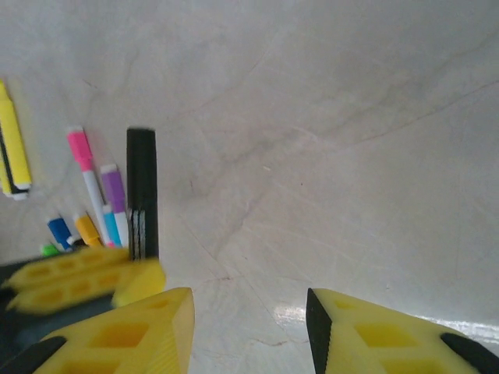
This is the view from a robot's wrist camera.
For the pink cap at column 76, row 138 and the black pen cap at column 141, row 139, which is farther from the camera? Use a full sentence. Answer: Of the pink cap at column 76, row 138 and the black pen cap at column 141, row 139, the one sitting further away is the pink cap.
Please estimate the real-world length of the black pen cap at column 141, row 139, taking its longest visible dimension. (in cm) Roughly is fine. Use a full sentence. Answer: Along its longest axis, the black pen cap at column 141, row 139 measures 7cm.
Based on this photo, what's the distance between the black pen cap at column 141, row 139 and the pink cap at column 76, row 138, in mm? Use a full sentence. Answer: The distance from the black pen cap at column 141, row 139 to the pink cap at column 76, row 138 is 155mm.
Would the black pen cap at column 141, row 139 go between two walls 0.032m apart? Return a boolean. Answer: true
